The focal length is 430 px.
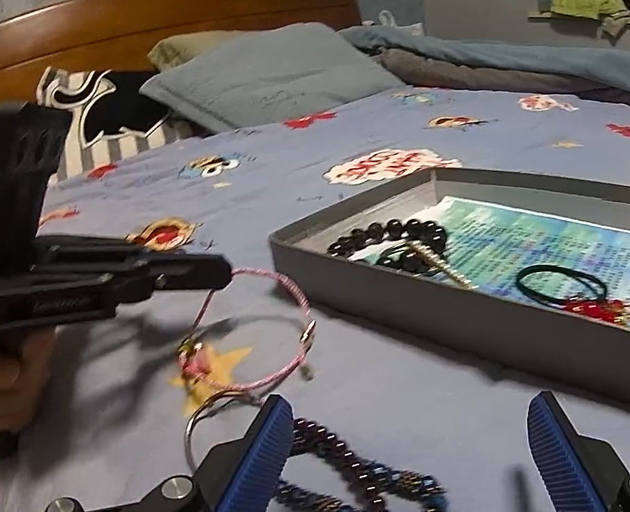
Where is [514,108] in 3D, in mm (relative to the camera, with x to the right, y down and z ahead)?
(414, -330, 819)

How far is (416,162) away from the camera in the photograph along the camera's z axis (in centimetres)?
51.3

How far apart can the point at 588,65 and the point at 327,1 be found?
3.914 ft

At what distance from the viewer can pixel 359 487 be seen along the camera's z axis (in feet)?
0.43

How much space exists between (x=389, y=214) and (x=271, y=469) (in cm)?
27.6

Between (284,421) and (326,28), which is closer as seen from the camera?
(284,421)

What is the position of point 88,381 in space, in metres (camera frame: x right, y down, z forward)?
(-0.147, 0.074, 0.238)

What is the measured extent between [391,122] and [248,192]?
40.2 centimetres

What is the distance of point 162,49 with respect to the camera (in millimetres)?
1190

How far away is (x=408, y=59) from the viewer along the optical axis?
1.29 meters

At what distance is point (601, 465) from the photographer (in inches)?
2.64

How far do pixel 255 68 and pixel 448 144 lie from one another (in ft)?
2.21

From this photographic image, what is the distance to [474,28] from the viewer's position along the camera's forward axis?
2135mm

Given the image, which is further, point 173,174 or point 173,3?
point 173,3

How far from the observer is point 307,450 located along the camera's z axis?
0.507 ft

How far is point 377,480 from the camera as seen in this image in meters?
0.13

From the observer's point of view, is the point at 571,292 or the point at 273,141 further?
the point at 273,141
